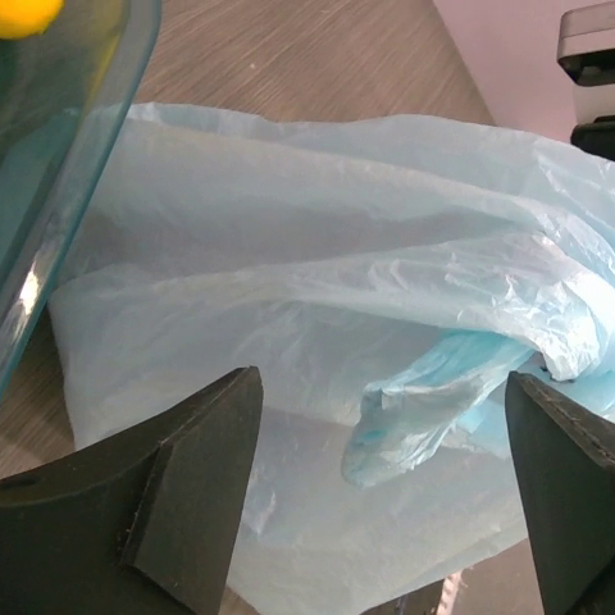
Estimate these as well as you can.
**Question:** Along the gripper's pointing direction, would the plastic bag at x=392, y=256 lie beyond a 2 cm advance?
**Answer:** Yes.

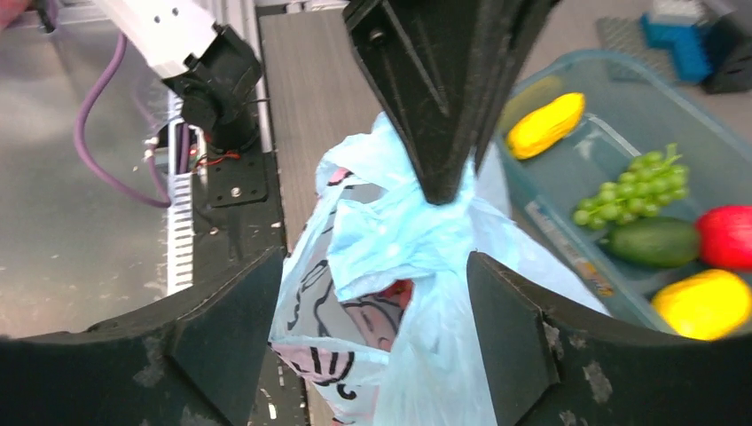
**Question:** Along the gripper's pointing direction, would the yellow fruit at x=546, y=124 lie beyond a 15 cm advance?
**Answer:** Yes.

